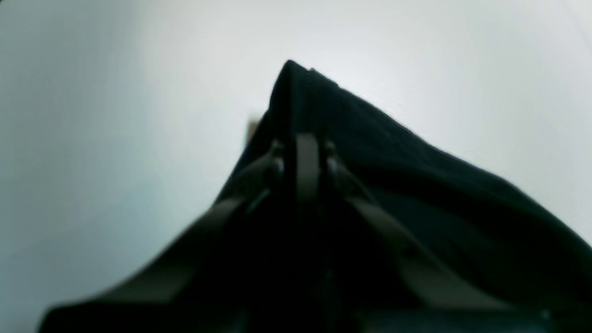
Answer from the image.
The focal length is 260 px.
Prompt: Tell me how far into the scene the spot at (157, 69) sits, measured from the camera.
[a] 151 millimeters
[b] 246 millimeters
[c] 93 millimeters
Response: [a]

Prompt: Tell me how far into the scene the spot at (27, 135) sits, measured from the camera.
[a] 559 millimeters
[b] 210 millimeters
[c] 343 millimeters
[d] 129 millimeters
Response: [d]

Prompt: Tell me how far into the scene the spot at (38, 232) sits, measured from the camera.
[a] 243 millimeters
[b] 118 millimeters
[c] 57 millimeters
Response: [b]

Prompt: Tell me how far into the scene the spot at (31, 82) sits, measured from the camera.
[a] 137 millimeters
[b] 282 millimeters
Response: [a]

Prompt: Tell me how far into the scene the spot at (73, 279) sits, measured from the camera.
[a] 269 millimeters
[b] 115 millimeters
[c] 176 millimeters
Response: [b]

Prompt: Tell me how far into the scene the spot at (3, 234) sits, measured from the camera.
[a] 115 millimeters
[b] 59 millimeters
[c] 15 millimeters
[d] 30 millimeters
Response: [a]

